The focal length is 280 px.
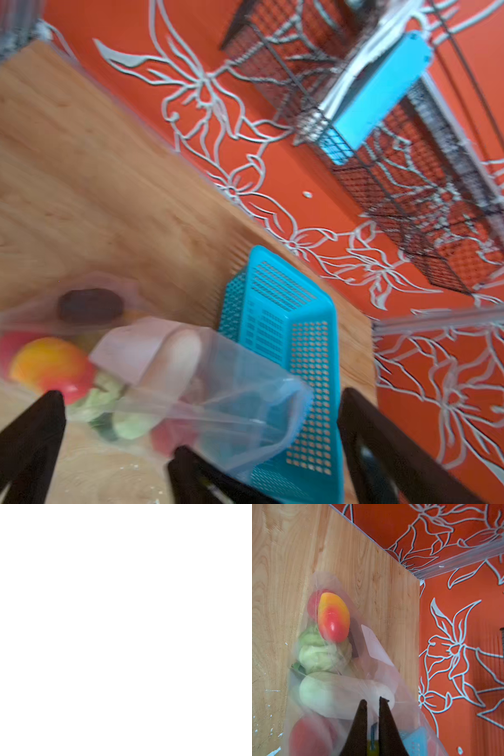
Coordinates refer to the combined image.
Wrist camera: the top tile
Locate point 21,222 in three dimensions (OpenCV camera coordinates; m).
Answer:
(-0.324, -0.039, 0.341)

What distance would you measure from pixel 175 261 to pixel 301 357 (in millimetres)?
335

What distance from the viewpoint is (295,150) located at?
0.599 metres

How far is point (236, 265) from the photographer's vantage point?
0.636m

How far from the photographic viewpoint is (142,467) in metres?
0.379

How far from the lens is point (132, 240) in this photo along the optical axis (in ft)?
1.517

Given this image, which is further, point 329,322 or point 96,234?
point 329,322

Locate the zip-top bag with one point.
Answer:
(225,405)

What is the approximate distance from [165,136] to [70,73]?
0.695 ft

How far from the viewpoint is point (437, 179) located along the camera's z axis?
60.2 cm

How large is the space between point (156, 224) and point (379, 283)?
670 mm

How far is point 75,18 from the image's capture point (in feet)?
1.441

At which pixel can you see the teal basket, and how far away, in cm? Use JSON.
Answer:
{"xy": [281, 314], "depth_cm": 68.8}

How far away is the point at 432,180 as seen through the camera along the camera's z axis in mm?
605

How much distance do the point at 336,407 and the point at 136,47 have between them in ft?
2.336

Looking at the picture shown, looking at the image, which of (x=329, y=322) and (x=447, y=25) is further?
(x=329, y=322)

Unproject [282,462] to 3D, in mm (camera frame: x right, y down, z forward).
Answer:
(50, 364, 557)

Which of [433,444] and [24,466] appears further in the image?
[433,444]

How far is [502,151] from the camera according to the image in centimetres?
54.6
